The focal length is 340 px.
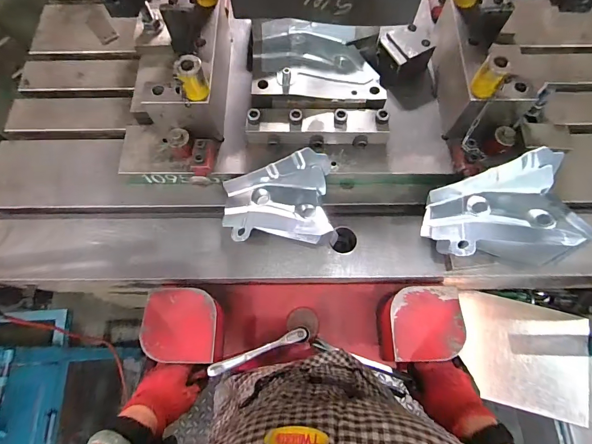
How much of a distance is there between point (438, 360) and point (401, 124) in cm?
41.4

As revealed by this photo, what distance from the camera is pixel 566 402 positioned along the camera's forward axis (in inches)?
27.90

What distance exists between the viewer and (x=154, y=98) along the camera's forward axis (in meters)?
0.552

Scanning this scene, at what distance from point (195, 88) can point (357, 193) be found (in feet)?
1.119

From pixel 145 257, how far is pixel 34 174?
0.269 m

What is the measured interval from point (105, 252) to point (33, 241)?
4.90 inches

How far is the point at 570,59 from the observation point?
0.727 m

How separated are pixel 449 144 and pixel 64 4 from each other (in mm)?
882

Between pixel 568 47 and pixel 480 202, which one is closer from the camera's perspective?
pixel 480 202

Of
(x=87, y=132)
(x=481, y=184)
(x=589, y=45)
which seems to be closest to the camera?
(x=481, y=184)

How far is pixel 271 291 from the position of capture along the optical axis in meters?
0.632

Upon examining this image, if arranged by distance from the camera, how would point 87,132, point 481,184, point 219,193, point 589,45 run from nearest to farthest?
point 481,184 → point 219,193 → point 87,132 → point 589,45

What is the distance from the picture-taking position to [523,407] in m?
0.725

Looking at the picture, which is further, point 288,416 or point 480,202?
point 480,202

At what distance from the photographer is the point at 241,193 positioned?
622 mm

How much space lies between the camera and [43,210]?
24.63 inches

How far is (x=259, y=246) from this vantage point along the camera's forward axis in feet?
2.021

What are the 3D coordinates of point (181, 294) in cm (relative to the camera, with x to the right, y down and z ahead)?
(-19.1, 12.1, 56.9)

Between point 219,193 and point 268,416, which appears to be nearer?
point 268,416

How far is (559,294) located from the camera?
0.827m

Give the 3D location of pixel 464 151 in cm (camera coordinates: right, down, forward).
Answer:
(29.3, -12.3, 59.5)

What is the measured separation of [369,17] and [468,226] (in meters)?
0.341

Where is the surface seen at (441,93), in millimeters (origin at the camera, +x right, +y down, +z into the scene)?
(276, -245, 649)
